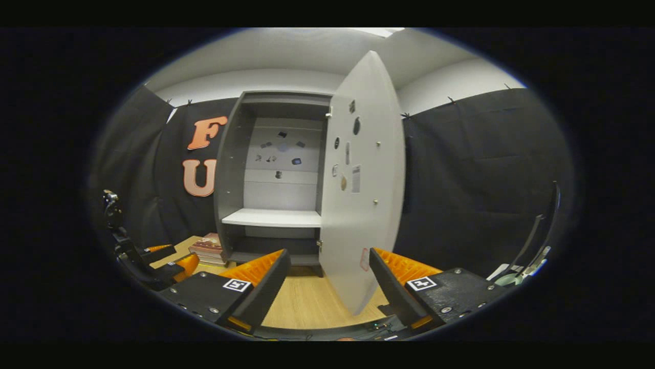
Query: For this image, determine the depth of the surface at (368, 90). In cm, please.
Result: 23.1cm
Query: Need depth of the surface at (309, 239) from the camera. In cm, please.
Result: 92.6cm
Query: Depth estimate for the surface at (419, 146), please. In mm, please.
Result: 1052mm
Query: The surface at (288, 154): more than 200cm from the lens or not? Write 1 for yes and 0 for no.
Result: 0
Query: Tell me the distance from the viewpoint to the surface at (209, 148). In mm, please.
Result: 880mm
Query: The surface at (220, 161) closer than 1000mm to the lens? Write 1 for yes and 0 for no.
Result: 1
